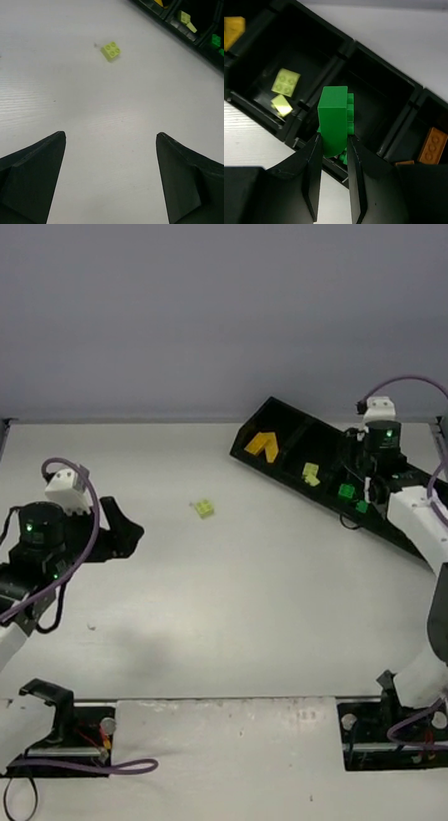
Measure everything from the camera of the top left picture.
The axial distance from the jaws to the lime lego at pixel (x=111, y=50) is 11.0 inches.
